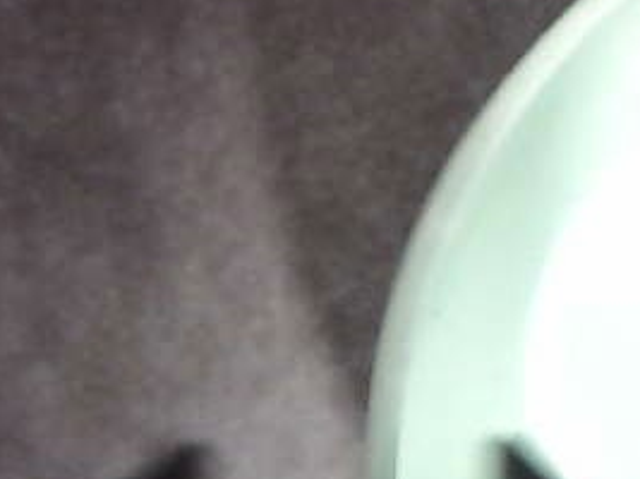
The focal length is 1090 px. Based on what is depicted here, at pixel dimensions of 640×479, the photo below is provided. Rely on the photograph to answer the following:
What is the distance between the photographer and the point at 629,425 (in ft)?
0.552

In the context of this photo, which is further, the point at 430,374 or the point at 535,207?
the point at 535,207

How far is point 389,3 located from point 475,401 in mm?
61

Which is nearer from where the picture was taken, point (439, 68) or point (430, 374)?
point (430, 374)

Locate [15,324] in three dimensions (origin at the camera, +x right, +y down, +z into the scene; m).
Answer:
(-0.045, 0.012, 0.162)

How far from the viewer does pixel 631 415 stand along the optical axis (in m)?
0.168

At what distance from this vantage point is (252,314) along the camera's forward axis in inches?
6.52

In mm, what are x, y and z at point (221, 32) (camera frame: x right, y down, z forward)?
(-15, -31, 161)

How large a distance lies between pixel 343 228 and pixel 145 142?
33 millimetres

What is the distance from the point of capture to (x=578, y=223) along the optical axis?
0.531 ft

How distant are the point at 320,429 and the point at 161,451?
0.079 feet

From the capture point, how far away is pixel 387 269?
168 mm

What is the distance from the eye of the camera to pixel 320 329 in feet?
0.549

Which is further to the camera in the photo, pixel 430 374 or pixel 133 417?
pixel 133 417

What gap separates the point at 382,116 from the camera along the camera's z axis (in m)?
0.165

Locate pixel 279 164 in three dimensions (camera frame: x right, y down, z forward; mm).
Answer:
(-6, -11, 164)

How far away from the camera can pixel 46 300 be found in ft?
0.531

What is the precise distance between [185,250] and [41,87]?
0.032 meters

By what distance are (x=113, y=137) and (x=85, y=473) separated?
0.050m

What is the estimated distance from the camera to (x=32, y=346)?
0.532 ft
